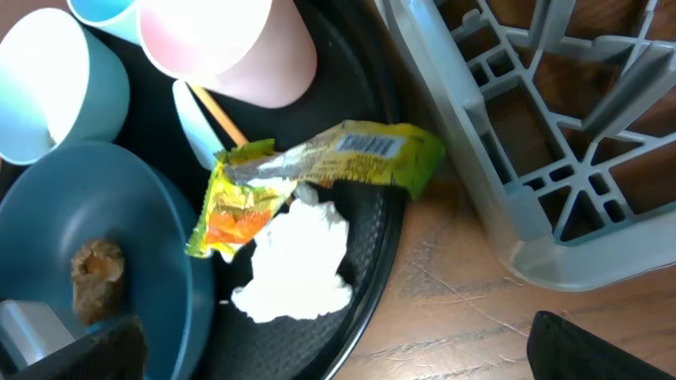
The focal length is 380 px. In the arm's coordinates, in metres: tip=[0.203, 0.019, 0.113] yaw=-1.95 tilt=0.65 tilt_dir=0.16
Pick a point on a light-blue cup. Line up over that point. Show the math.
Light-blue cup: at (57, 80)
Going straight down, the gripper lands at: (418, 295)
Error right in the picture ~ -0.299 m
Error up in the picture ~ 0.168 m
Picture right, in the arm's axes = (cos(yaw), sin(yaw)) = (cos(-1.95), sin(-1.95)) = (-0.370, -0.929)
Picture up, in the arm's axes = (-sin(yaw), cos(yaw)) = (0.929, -0.370)
Move = error right * picture right + error up * picture up = -0.299 * (-0.370, -0.929) + 0.168 * (0.929, -0.370) = (0.267, 0.216) m
New position = tip + move = (0.203, 0.019) + (0.267, 0.216) = (0.470, 0.235) m
Length of the move = sqrt(0.267**2 + 0.216**2) = 0.343 m
Lined up already (within 0.02 m)? 0.343 >= 0.02, so no
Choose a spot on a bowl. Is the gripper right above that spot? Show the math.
Bowl: at (88, 195)
Going straight down, the gripper lands at: (418, 295)
Error right in the picture ~ -0.246 m
Error up in the picture ~ 0.066 m
Picture right, in the arm's axes = (cos(yaw), sin(yaw)) = (cos(-1.95), sin(-1.95)) = (-0.370, -0.929)
Picture up, in the arm's axes = (-sin(yaw), cos(yaw)) = (0.929, -0.370)
Move = error right * picture right + error up * picture up = -0.246 * (-0.370, -0.929) + 0.066 * (0.929, -0.370) = (0.152, 0.204) m
New position = tip + move = (0.203, 0.019) + (0.152, 0.204) = (0.355, 0.223) m
Length of the move = sqrt(0.152**2 + 0.204**2) = 0.254 m
Lined up (within 0.02 m)? 0.254 >= 0.02, so no
